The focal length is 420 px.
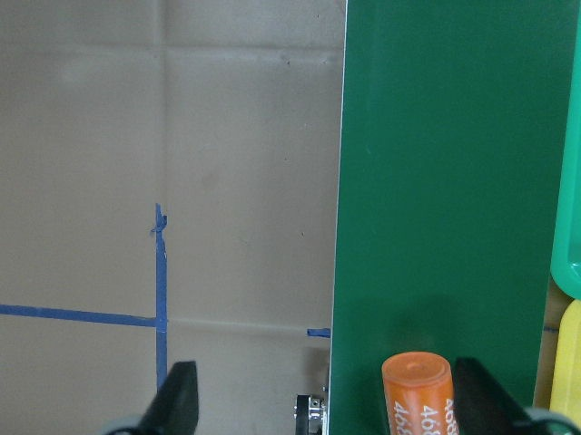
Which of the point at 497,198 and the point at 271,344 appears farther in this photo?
the point at 271,344

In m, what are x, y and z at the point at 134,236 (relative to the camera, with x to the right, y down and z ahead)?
(-0.150, 0.020, 0.390)

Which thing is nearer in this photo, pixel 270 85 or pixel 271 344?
pixel 270 85

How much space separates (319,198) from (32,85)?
0.280 meters

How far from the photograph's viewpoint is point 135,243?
390 millimetres

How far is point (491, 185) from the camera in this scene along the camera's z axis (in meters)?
0.286

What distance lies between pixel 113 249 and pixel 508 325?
340 mm

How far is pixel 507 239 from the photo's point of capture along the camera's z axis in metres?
0.291

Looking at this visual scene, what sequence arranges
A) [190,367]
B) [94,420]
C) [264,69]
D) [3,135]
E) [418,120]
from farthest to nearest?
1. [94,420]
2. [3,135]
3. [264,69]
4. [418,120]
5. [190,367]

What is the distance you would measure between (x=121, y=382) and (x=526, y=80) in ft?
1.421

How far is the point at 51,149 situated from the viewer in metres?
0.385

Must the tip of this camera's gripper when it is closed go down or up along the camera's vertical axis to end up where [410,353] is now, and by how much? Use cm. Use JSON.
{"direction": "down", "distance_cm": 4.1}

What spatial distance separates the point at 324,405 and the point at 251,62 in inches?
11.44

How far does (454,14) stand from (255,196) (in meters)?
0.207

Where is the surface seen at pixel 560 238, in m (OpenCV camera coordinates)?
(0.209, 0.019, 0.330)

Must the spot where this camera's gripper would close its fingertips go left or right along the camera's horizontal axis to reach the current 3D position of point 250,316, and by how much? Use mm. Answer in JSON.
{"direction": "left", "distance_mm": 54}

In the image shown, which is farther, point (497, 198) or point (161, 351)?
point (161, 351)

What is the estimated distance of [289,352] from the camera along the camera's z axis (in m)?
0.392

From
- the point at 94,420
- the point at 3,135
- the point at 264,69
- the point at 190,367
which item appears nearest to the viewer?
the point at 190,367

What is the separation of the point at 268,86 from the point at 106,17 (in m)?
0.155

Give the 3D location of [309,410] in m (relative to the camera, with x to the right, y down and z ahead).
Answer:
(0.011, 0.165, 0.352)

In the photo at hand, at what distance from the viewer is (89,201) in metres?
0.389

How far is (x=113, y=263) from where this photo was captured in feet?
1.296

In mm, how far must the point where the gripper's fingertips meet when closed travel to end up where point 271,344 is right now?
243

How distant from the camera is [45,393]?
42.0 centimetres

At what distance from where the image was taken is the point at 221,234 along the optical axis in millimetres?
382

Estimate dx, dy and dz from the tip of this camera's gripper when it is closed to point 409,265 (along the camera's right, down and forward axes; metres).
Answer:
(0.070, -0.024, 0.139)
